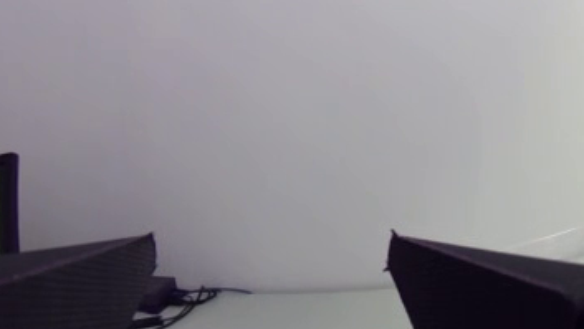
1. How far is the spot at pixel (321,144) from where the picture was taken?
Looks like 82.9 centimetres.
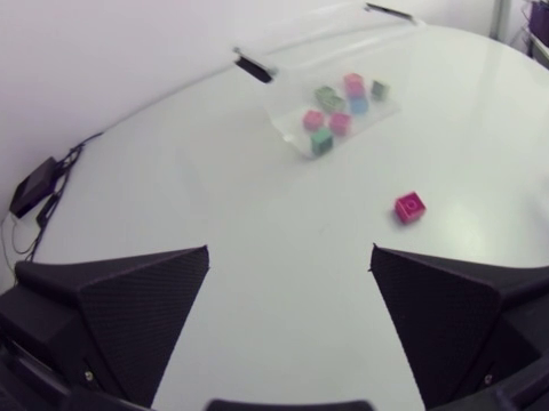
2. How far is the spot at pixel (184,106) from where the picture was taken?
Looks like 60.0 centimetres.
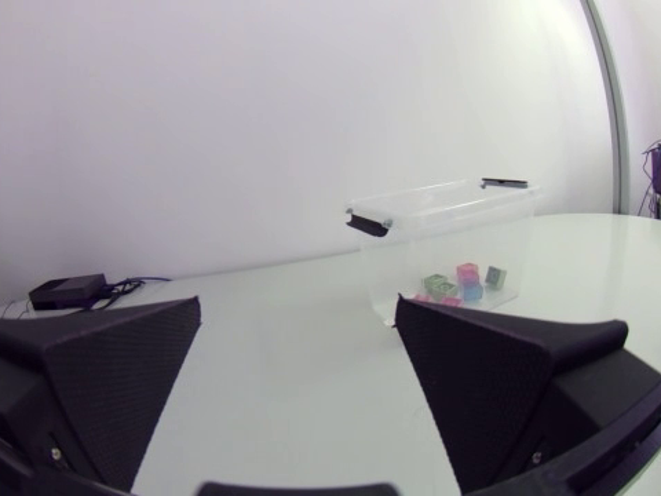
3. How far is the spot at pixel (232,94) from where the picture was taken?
Looks like 67.7 centimetres.
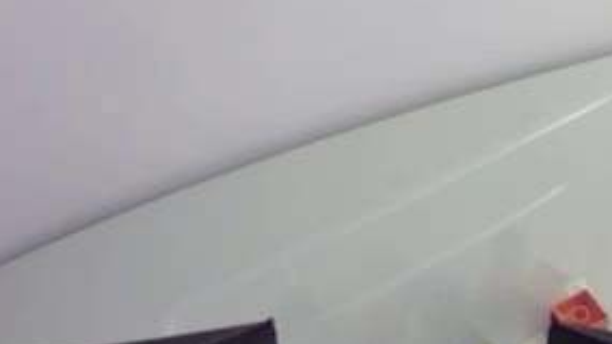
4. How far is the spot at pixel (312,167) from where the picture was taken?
Looks like 50.9 centimetres.
